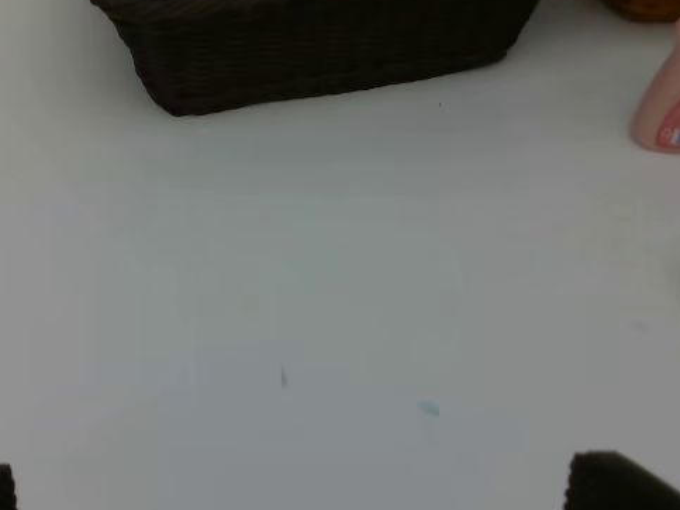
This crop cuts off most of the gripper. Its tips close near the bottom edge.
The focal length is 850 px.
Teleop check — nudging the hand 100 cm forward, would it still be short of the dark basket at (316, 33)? No
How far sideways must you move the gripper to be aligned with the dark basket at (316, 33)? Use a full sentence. Taken left-right from the claw, the dark basket at (316, 33) is located 2.8 cm right.
